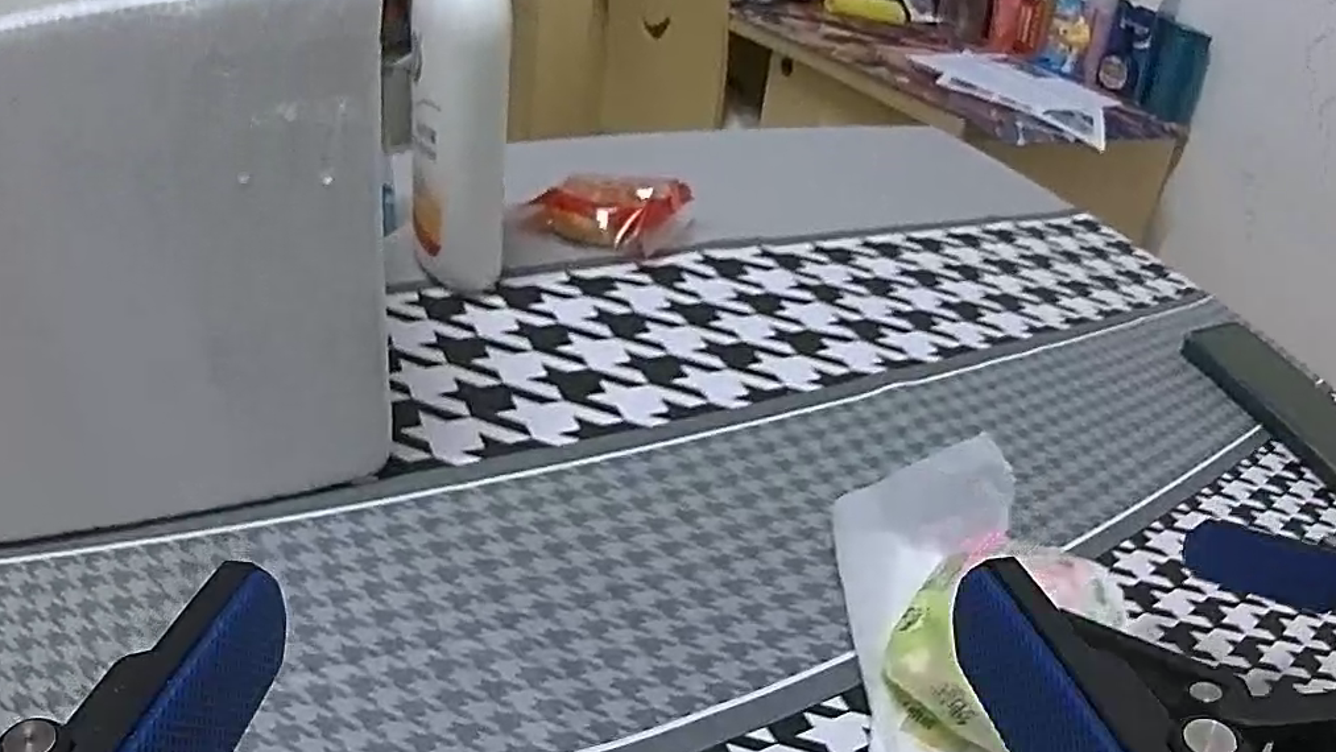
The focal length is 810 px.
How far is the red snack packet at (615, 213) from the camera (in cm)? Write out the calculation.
Physical size ≈ 7.7 cm
Opposite edges: (527, 208), (678, 218)
Size in pixels = sqrt((678 - 527)^2 + (218 - 208)^2) = 151 px
Depth = focal length * physical size / size in pixels = 810 * 7.7 / 151 = 41.3 cm
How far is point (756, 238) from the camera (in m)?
0.437
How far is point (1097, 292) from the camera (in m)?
0.437
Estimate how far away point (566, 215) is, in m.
0.406
